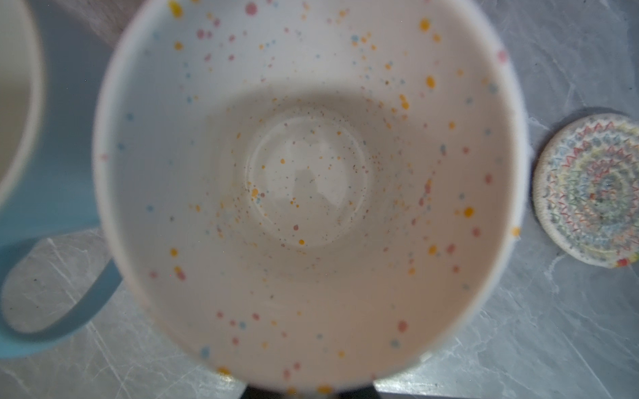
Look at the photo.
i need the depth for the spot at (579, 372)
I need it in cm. 18 cm
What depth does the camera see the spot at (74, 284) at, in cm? 16 cm
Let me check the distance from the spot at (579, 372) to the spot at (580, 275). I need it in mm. 68 mm
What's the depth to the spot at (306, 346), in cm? 6 cm
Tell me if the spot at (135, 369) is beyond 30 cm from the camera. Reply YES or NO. NO
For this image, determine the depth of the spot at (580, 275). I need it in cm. 18 cm
